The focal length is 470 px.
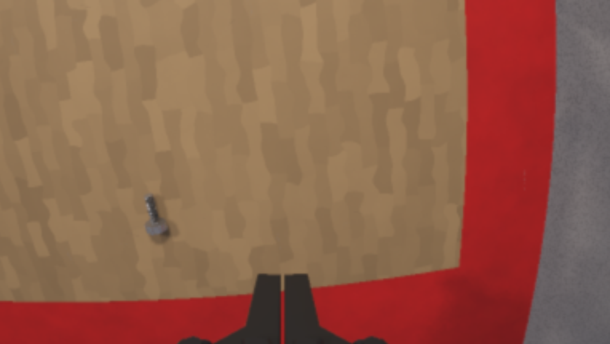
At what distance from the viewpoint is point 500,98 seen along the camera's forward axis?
0.946 ft

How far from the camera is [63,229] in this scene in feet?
0.984

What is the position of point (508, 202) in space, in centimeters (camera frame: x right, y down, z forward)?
(14.6, 2.3, 31.8)

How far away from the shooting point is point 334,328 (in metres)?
0.348

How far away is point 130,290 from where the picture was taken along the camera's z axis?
322 mm

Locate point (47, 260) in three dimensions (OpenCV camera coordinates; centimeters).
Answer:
(-18.9, 6.7, 30.9)

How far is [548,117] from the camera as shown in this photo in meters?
0.296

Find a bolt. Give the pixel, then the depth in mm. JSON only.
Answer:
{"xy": [154, 220], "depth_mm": 290}

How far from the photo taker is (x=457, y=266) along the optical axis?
1.092ft

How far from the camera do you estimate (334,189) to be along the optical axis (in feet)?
0.989

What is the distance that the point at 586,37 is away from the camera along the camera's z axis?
40.81 inches
